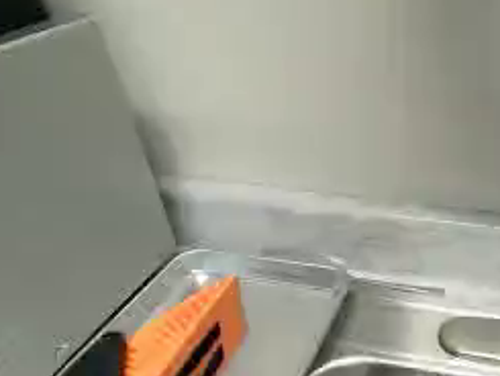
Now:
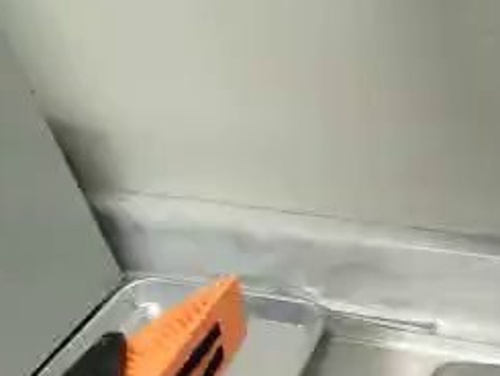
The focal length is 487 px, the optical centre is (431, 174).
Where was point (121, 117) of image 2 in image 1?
[183, 110]
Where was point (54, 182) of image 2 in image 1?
[131, 159]
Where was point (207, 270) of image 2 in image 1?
[250, 244]
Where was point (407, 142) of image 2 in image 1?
[422, 128]
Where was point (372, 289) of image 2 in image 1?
[390, 258]
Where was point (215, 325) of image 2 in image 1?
on the gripper
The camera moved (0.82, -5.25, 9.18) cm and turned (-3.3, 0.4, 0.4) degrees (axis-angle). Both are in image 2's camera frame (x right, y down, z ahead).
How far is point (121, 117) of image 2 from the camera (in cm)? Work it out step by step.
In image 1: (183, 110)
Lens distortion: small
With the camera's turn undone = (183, 110) rotated by (3.3, -0.4, -0.4) degrees = (176, 83)
Shift in x = 176 - 121 = 55 px
Pixels from centre = 176 - 431 = -255 px
Depth = (focal length * move right - pixels from centre * move ahead) / shift = (487 * 0.82 - (-255) * 9.18) / 55 = (399.34 - (-2340.9)) / 55 = 2740.24 / 55 = 49.8 cm
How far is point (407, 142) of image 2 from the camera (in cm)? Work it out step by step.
In image 1: (422, 128)
Lens distortion: small
With the camera's turn undone = (422, 128) rotated by (3.3, -0.4, -0.4) degrees = (418, 100)
Shift in y = 100 - 142 = -42 px
Pixels from centre = 100 - 174 = -74 px
Depth = (focal length * move down - pixels from centre * move ahead) / shift = (487 * (-5.25) - (-74) * 9.18) / (-42) = (-2556.75 - (-679.32)) / (-42) = -1877.43 / (-42) = 44.7 cm
